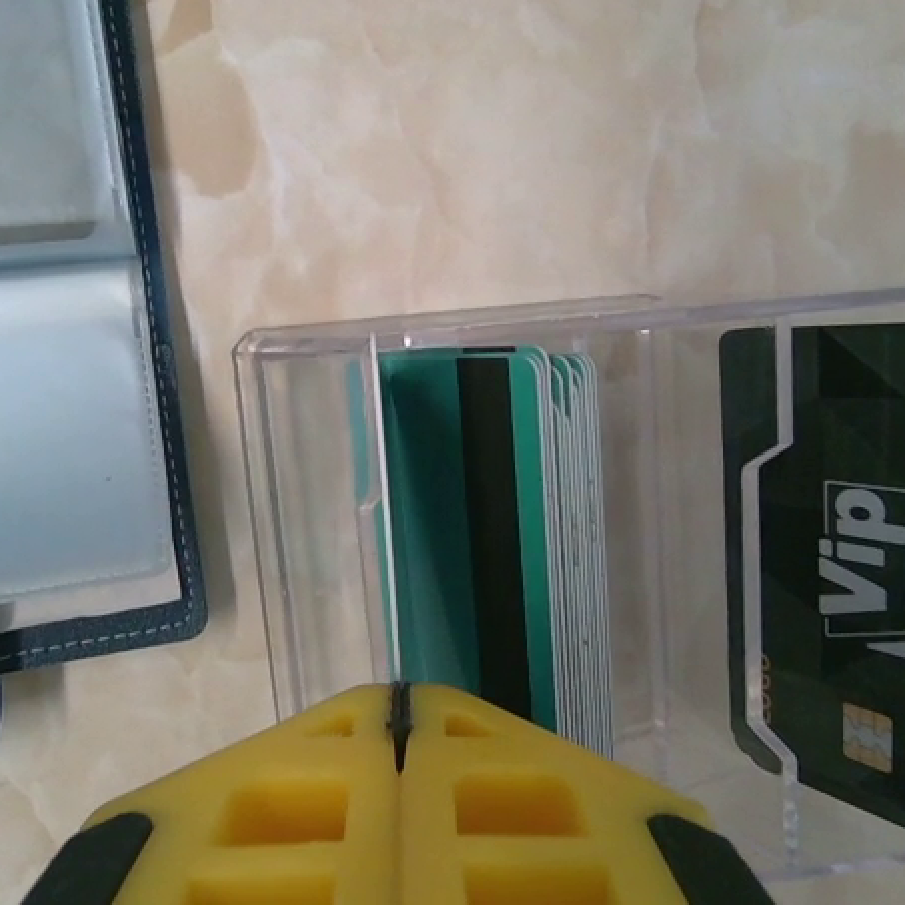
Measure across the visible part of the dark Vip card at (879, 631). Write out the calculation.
Real size ≈ 8.7 cm
Endpoints: (879, 327), (879, 813)
Apparent size = 813 - 327 = 486 px
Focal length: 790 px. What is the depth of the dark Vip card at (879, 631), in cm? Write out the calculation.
Distance = focal length · real size / apparent size = 790 · 8.7 / 486 = 14.1 cm
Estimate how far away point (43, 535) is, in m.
0.135
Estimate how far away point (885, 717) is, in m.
0.137
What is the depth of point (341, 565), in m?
0.170
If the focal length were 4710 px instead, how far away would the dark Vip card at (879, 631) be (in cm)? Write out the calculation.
Distance = focal length · real size / apparent size = 4710 · 8.7 / 486 = 84.3 cm
